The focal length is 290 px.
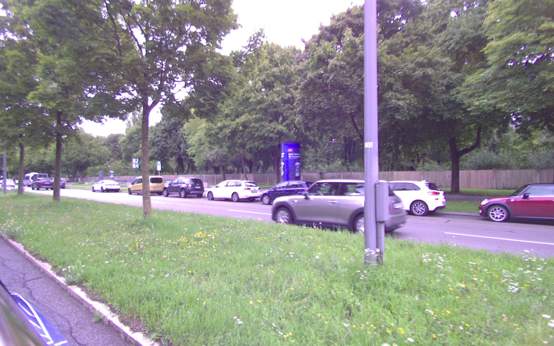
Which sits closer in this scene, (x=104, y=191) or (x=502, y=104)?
(x=502, y=104)

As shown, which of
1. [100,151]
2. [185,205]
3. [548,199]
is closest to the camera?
[548,199]

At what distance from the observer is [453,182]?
20968mm

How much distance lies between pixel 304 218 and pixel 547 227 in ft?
25.3

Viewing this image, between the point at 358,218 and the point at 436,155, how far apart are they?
34663 mm

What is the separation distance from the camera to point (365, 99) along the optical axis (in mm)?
3598

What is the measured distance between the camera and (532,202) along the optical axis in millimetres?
10154

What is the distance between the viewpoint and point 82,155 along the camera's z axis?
201 ft

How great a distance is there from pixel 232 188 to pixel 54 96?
1316 centimetres

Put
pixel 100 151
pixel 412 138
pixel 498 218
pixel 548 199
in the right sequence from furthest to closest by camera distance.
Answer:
pixel 100 151, pixel 412 138, pixel 498 218, pixel 548 199

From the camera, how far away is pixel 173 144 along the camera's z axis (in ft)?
215

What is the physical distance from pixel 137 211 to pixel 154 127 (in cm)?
6088

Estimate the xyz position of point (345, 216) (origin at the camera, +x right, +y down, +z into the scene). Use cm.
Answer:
(169, 104, 728)

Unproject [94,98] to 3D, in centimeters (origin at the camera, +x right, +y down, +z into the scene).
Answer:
(-391, -155, 619)

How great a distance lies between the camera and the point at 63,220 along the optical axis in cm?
860

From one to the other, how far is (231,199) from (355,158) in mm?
25307

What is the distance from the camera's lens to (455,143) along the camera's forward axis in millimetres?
21008

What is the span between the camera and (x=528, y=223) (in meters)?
10.2

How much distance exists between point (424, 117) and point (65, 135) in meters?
19.9

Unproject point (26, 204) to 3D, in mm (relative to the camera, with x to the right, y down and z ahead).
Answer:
(-12194, 1482, 14033)

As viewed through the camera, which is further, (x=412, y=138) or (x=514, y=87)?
(x=412, y=138)

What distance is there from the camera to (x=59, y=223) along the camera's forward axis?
7.90 meters

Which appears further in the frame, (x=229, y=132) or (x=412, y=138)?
(x=229, y=132)
